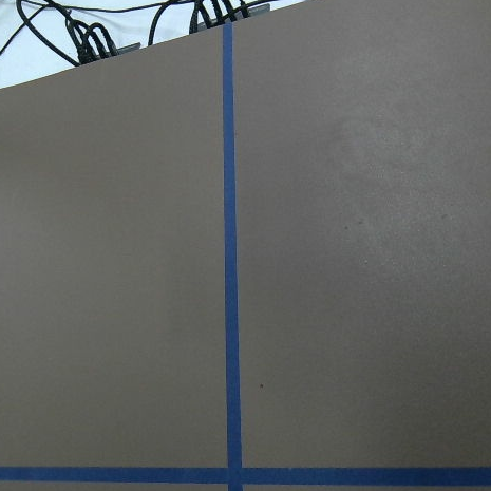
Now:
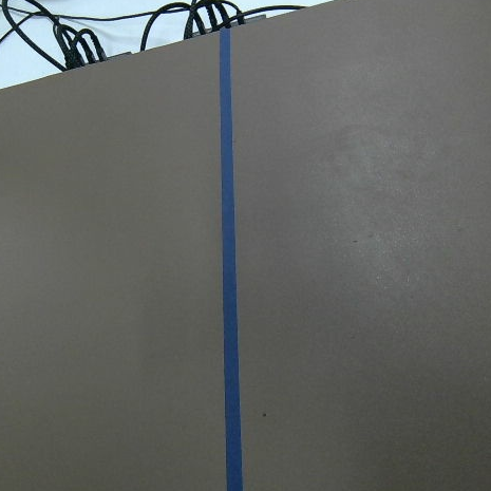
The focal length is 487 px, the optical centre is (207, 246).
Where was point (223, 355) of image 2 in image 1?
[224, 332]
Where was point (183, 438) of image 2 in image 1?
[188, 407]
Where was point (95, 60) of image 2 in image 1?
[106, 52]
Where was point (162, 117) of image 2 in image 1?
[168, 111]
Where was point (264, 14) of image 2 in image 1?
[268, 4]
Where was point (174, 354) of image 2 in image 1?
[180, 332]
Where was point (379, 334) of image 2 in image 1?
[366, 313]
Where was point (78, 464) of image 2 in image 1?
[96, 429]
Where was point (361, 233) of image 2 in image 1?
[352, 220]
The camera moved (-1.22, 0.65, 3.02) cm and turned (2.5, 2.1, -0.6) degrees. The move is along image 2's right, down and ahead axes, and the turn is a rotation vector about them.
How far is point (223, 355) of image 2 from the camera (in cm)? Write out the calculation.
In image 1: (224, 332)
Lens distortion: small
Corrected for the turn = (224, 332) rotated by (-2.5, -2.1, 0.6) degrees = (205, 354)
Parallax in x = 205 − 223 = -18 px
Pixels from centre = 205 − 207 = -2 px
Depth = (focal length × move right − pixels from centre × move ahead) / parallax = (487 × (-1.22) − (-2) × 3.02) / (-18) = (-594.14 − (-6.04)) / (-18) = -588.1 / (-18) = 32.7 cm
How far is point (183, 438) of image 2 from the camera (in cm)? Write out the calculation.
In image 1: (188, 407)
Lens distortion: small
Corrected for the turn = (188, 407) rotated by (-2.5, -2.1, 0.6) degrees = (168, 431)
Parallax in x = 168 − 183 = -15 px
Pixels from centre = 168 − 207 = -39 px
Depth = (focal length × move right − pixels from centre × move ahead) / parallax = (487 × (-1.22) − (-39) × 3.02) / (-15) = (-594.14 − (-117.78)) / (-15) = -476.36 / (-15) = 31.8 cm
